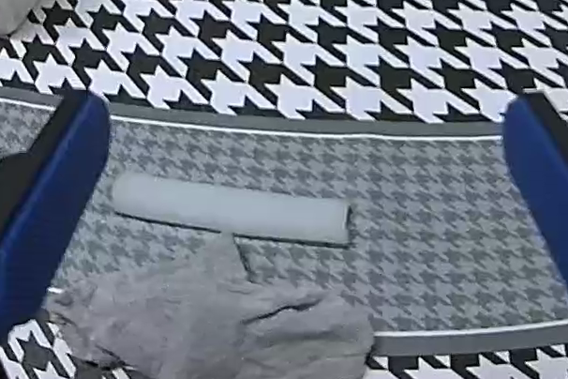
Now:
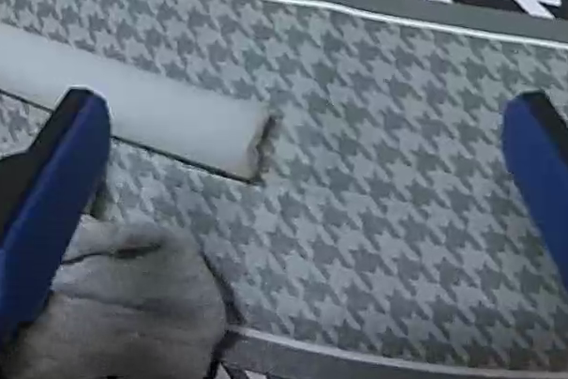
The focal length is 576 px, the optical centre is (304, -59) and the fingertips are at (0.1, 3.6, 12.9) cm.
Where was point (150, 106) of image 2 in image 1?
[270, 213]
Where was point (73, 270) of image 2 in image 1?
[271, 321]
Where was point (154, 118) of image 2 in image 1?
[276, 220]
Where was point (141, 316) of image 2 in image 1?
[324, 344]
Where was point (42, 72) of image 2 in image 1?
[187, 204]
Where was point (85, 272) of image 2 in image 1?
[281, 321]
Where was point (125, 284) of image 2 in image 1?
[309, 325]
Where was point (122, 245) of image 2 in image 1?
[302, 300]
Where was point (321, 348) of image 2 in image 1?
[417, 333]
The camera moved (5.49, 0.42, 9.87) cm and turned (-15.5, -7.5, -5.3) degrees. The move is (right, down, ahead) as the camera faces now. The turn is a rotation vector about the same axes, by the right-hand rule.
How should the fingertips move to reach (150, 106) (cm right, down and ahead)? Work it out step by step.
In image 1: (270, 213)
Lens distortion: large, but it mostly cancels out here
With the camera's turn undone = (270, 213) rotated by (15.5, 7.5, 5.3) degrees = (329, 40)
Parallax in x = 329 - 150 = 179 px
Pixels from centre = 329 - 304 = 25 px
Depth = (focal length * move right - pixels from centre * move ahead) / parallax = (576 * 5.49 - 25 * 9.87) / 179 = (3162.24 - 246.75) / 179 = 2915.49 / 179 = 16.3 cm
Right of the camera ~ -4.6 cm
Down from the camera ~ 4.9 cm
Offset = (right, down, depth) - fingertips = (-4.6, 4.9, 16.3) - (0.1, 3.6, 12.9) = (-4.7, 1.3, 3.4) cm
Between the fingers? no
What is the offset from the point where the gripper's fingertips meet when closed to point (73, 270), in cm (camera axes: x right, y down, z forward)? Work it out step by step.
In image 1: (271, 321)
Lens distortion: too large to triangulate
Depth ~ 11.7 cm
Right of the camera ~ -5.7 cm
Down from the camera ~ 8.1 cm
Offset = (right, down, depth) - fingertips = (-5.7, 8.1, 11.7) - (0.1, 3.6, 12.9) = (-5.8, 4.5, -1.2) cm
Between the fingers? no
